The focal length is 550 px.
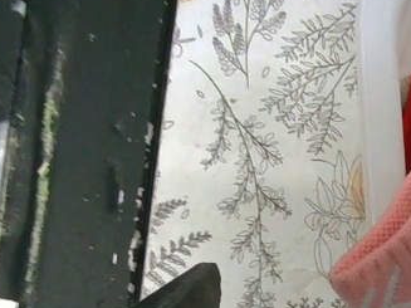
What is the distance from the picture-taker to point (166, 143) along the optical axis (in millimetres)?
271

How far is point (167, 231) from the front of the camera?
0.874ft

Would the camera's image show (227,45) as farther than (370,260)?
Yes

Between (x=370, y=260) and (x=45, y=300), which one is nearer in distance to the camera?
(x=370, y=260)

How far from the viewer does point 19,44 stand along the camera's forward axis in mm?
277

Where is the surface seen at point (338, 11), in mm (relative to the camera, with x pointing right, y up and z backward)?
(68, 72, -276)

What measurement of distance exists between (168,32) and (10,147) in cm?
8.9

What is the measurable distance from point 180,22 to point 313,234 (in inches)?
4.76

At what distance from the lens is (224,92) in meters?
0.273

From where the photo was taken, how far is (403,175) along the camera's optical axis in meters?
0.161

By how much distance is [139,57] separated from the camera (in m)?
0.275

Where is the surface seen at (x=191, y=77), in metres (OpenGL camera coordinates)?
(-0.005, 0.036, -0.274)

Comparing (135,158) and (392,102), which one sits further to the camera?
(135,158)

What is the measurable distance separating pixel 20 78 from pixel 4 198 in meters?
0.054

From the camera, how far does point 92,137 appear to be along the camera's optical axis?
0.272 m

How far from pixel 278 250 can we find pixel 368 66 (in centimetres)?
12.4

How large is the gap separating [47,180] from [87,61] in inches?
2.28

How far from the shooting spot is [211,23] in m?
0.277

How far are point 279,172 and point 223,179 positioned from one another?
0.027 meters

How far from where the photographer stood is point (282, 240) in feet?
0.866

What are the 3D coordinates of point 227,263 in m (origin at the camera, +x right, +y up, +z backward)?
(0.011, -0.053, -0.264)
